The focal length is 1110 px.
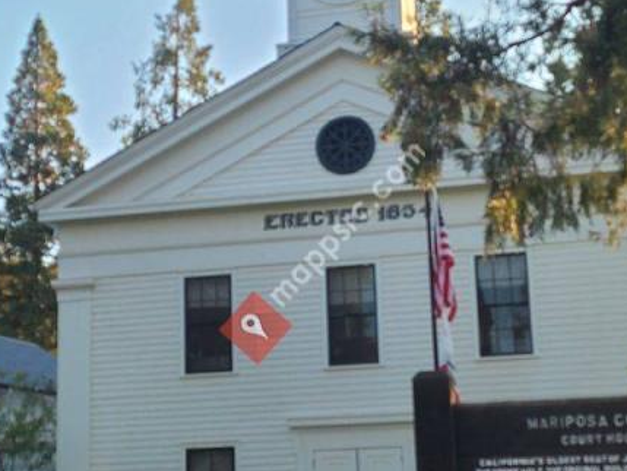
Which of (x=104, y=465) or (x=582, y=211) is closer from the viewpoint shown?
(x=582, y=211)

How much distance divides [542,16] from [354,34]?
207cm

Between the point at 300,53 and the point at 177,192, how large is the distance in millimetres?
3688

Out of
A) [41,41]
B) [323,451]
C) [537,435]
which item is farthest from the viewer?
[41,41]

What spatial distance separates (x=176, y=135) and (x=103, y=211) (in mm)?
2109

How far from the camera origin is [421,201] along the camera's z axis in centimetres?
2112

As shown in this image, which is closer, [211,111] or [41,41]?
[211,111]

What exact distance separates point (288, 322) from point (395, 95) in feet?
30.6

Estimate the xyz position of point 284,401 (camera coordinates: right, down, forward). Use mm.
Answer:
(-554, 3141, 20925)

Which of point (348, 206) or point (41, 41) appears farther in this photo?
point (41, 41)

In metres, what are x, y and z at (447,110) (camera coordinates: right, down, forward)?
(1.46, -1.35, 12.01)

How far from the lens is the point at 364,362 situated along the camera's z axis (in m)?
20.8

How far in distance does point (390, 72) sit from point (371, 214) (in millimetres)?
8904

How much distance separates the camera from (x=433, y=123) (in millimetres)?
12071

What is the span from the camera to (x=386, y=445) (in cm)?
2041

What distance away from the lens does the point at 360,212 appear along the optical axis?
69.7 ft

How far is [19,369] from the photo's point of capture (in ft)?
113

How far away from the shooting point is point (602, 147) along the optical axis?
37.7 feet

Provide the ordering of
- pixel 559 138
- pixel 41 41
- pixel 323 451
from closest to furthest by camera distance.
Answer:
pixel 559 138
pixel 323 451
pixel 41 41

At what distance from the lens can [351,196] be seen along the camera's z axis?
69.3 ft

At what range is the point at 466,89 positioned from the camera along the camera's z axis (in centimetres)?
1198

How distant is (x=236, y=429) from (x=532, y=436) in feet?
44.9

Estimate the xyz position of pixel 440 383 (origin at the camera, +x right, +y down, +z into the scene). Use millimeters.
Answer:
(946, 1103, 8207)
